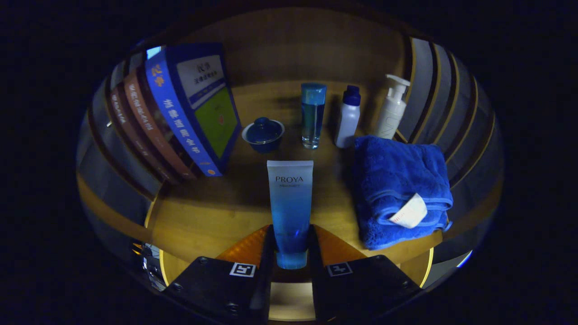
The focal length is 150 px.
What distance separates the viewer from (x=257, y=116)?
1.073ft

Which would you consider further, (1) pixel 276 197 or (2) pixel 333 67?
(2) pixel 333 67

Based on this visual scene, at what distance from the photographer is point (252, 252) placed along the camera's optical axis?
8.4cm

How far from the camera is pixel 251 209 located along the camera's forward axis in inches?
8.03

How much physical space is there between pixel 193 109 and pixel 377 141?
0.843 feet

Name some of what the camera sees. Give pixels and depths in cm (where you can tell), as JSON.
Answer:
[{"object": "small dark blue lidded cup", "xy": [263, 134], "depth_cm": 24.2}, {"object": "white pump bottle", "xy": [391, 108], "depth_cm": 19.9}, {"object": "clear blue bottle", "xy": [313, 115]}, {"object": "wooden countertop", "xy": [212, 216], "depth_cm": 19.5}, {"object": "dark blue cap", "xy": [351, 96], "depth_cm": 19.0}, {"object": "folded blue towel", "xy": [399, 190], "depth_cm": 13.1}]

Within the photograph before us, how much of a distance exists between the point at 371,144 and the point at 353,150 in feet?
0.335

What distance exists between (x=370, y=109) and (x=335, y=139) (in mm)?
143

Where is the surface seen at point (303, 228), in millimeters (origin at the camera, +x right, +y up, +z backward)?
(9, -56, -111)

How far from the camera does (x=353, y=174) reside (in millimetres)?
223

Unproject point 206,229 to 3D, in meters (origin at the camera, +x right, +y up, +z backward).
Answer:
(-0.131, -0.107, -0.180)

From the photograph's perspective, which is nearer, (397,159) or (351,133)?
(397,159)

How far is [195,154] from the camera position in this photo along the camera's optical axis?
8.05 inches

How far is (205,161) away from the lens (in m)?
0.219

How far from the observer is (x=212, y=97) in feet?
0.657

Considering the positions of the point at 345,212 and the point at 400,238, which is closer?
the point at 400,238

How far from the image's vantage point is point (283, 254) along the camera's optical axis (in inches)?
4.45

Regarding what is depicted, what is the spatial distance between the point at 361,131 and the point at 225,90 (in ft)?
1.062
